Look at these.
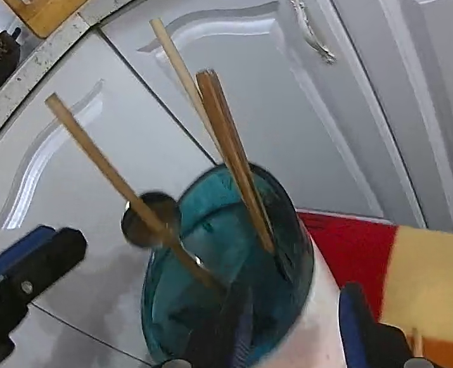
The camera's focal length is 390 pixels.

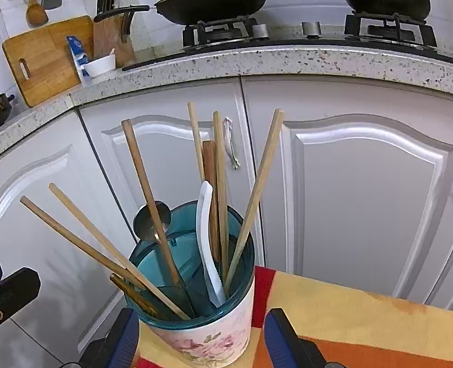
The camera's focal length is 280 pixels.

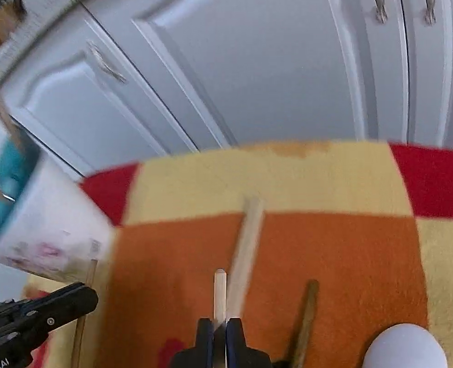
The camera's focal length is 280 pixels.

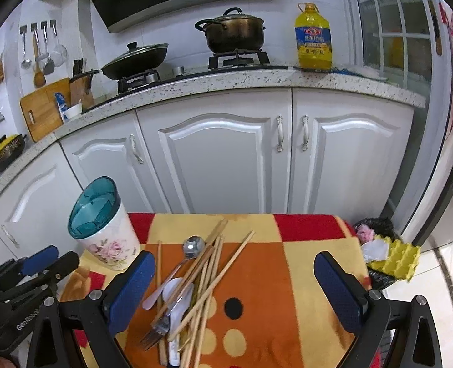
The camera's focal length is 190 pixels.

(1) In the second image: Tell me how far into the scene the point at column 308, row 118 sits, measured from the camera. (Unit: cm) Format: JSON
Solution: {"estimate_cm": 46.4}
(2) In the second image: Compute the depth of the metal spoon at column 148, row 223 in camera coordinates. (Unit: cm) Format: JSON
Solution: {"estimate_cm": 25.5}
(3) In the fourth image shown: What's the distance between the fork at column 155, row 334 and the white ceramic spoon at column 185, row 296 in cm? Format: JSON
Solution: {"estimate_cm": 7.8}
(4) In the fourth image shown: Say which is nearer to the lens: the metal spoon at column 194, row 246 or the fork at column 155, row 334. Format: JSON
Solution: {"estimate": "fork"}
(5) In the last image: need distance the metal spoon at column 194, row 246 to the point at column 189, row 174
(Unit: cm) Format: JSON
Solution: {"estimate_cm": 34.8}
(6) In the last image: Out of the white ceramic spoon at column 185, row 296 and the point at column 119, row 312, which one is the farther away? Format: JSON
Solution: {"estimate": "white ceramic spoon at column 185, row 296"}
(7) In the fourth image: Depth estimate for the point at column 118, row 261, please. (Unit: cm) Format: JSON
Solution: {"estimate_cm": 29.2}
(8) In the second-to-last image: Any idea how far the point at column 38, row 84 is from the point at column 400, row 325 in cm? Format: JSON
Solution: {"estimate_cm": 73.8}
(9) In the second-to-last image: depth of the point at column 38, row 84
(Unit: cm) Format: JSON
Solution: {"estimate_cm": 52.7}
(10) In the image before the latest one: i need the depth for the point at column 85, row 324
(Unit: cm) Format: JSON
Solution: {"estimate_cm": 22.1}
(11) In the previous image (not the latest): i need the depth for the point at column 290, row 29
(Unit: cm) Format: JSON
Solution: {"estimate_cm": 36.7}
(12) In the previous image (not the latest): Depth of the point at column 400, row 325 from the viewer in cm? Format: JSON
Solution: {"estimate_cm": 12.5}
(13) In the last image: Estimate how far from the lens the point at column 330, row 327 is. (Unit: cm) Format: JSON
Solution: {"estimate_cm": 17.9}
